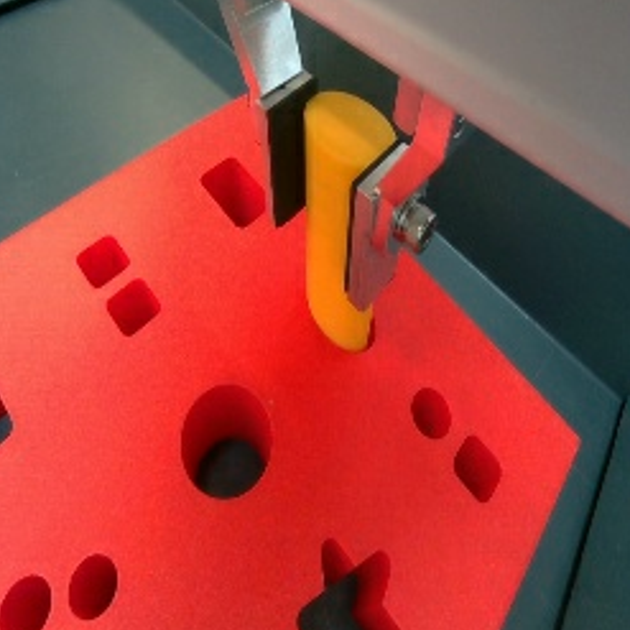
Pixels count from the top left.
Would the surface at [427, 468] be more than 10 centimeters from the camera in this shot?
Yes.
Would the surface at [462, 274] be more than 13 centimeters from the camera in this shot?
Yes.
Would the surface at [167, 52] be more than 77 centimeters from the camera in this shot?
No.
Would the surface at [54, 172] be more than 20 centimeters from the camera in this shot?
Yes.
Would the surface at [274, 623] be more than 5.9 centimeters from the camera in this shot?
Yes.
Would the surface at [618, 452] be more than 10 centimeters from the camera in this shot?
Yes.
